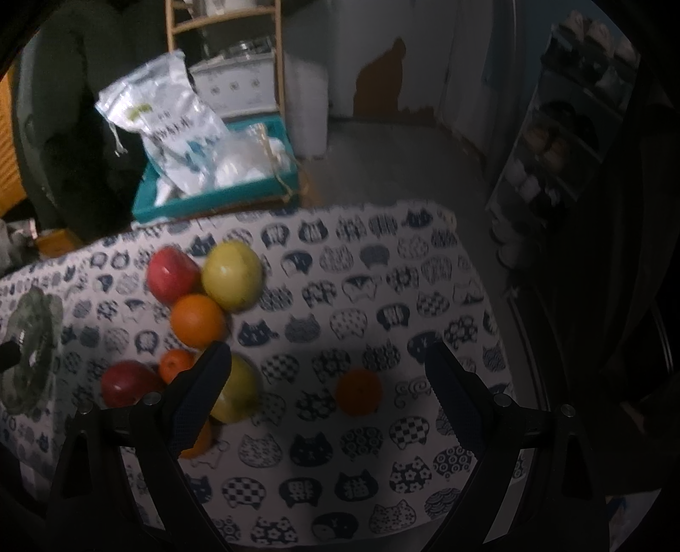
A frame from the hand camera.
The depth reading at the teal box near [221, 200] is 45.6 cm.
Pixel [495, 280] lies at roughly 78.7 cm from the camera.
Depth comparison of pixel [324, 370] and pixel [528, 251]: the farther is pixel [528, 251].
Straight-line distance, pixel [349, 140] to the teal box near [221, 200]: 104.0 cm.
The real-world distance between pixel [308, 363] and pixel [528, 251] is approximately 92.7 cm.
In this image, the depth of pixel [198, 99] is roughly 46.6 cm.
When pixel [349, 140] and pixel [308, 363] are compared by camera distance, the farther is pixel [349, 140].
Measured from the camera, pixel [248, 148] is 46.0 cm away.
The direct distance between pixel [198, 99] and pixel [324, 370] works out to 63.7 cm.
